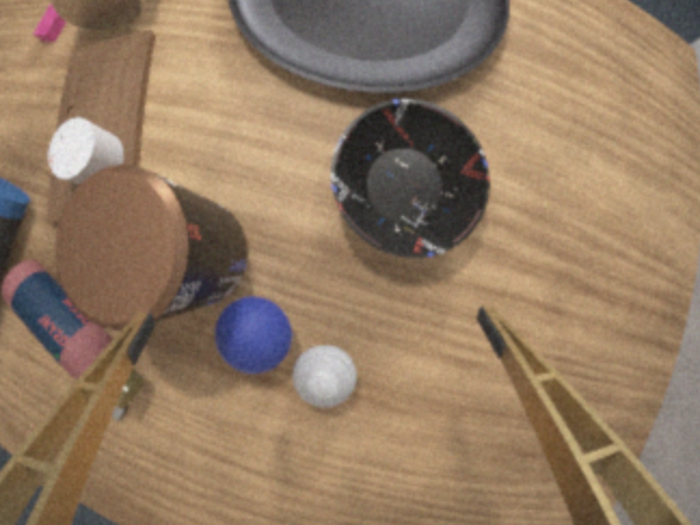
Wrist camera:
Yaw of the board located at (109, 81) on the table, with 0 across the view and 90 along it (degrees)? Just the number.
89

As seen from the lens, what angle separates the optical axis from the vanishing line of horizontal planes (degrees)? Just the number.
88

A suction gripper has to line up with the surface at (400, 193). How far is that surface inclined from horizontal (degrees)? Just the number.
0

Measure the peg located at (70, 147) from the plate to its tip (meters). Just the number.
0.039

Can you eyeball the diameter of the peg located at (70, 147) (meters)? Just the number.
0.043

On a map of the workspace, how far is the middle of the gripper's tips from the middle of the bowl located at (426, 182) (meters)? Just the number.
0.082

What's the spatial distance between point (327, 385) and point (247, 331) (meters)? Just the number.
0.055

